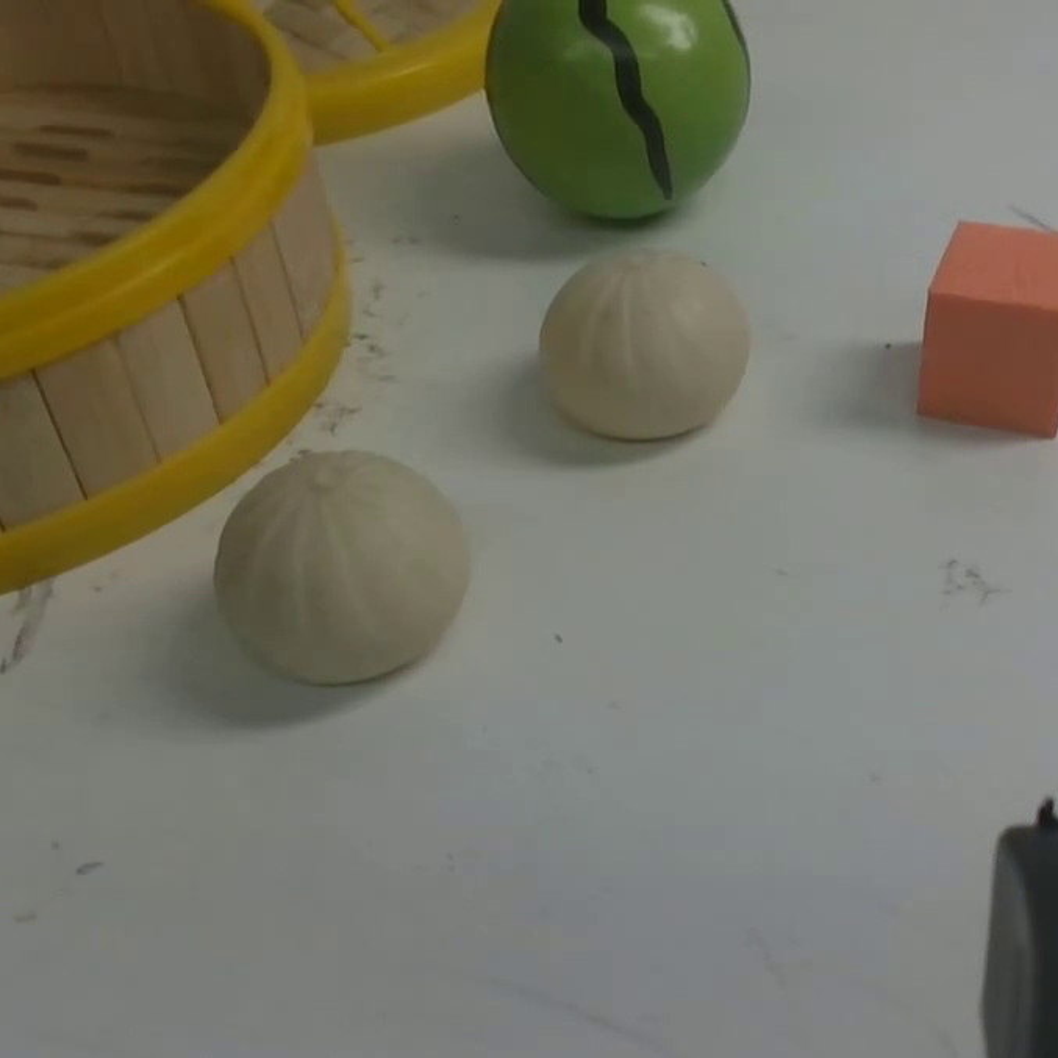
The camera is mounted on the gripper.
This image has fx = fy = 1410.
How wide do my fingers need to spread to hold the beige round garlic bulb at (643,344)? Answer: 2.0 inches.
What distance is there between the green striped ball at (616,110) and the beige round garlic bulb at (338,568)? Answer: 6.6 inches.
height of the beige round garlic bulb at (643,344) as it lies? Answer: 1.5 inches.
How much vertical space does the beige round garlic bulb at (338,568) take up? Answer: 1.6 inches.
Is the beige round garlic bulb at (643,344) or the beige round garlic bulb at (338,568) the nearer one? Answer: The beige round garlic bulb at (338,568).
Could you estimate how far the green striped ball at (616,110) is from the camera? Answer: 14.8 inches.
